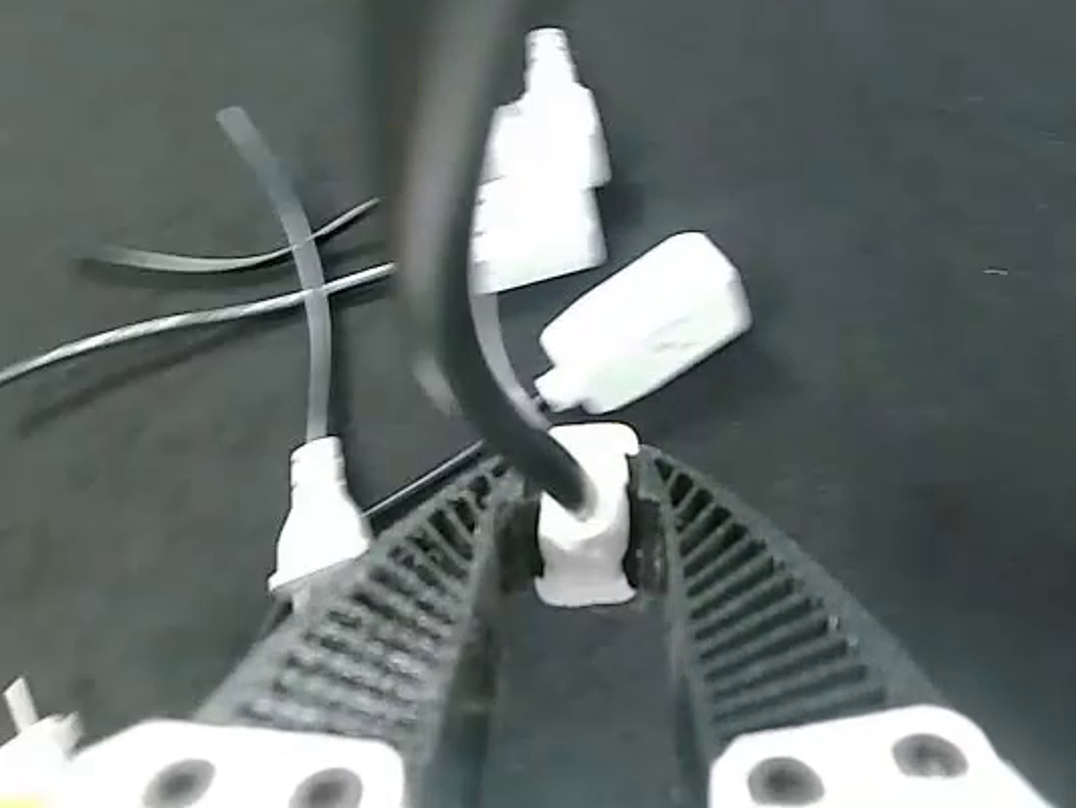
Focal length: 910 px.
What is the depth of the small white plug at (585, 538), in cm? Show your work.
Real size ~ 2.5 cm
Endpoints: (584, 607), (589, 426)
Size in the image = sqrt((589 - 584)**2 + (607 - 426)**2) = 181 px
Distance from the camera = focal length * real size / size in the image = 910 * 2.5 / 181 = 12.6 cm
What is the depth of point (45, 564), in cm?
25.0
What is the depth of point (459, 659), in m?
0.09
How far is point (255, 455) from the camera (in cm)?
25.5
